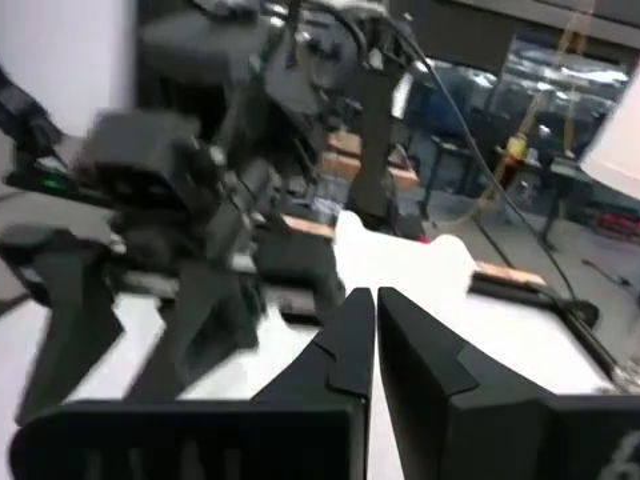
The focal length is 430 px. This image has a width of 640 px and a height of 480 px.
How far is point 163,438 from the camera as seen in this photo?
1.41 inches

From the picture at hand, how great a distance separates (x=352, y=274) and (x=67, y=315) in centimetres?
44.7

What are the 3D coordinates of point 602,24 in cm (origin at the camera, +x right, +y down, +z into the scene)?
(241.3, -184.2, 355.9)

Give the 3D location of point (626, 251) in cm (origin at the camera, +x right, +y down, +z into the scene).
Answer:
(290.0, 10.8, 394.6)

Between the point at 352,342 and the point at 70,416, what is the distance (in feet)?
0.16

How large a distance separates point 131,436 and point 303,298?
185 millimetres

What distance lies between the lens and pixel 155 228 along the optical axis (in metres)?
0.22

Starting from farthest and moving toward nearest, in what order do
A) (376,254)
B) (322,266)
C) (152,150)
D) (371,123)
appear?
(376,254) → (371,123) → (322,266) → (152,150)

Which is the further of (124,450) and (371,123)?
(371,123)

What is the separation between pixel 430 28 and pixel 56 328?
4.18 meters

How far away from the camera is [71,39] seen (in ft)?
11.87

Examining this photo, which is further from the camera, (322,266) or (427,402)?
(322,266)

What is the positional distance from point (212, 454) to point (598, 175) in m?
0.43

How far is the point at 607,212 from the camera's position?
392.6 cm

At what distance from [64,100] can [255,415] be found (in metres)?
4.46

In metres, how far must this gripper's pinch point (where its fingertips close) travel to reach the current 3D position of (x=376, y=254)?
0.56

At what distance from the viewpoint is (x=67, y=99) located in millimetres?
3758

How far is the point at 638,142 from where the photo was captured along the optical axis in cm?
33.7

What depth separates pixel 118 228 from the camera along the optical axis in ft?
0.73

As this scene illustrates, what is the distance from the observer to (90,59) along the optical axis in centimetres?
366.4

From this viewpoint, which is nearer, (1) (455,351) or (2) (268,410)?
(2) (268,410)

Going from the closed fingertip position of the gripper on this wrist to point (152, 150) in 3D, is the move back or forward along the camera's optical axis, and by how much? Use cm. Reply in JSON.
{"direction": "forward", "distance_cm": 9.1}

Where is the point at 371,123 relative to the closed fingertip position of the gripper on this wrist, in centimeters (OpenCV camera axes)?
(5.4, -17.7, 48.1)

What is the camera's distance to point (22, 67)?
12.073 ft

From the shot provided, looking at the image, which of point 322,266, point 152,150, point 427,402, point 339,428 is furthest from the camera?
point 322,266

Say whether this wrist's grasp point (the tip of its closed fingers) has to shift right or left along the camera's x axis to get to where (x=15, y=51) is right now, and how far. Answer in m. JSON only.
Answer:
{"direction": "left", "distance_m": 2.492}

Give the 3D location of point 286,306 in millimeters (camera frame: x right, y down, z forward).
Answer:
(-17, 34, 227)
